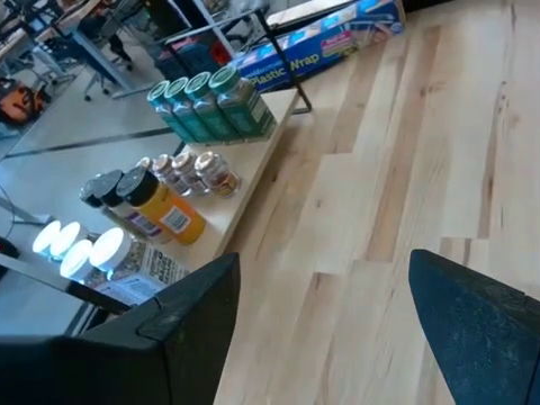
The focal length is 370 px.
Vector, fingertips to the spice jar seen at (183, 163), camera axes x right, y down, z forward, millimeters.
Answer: (-150, -76, 384)
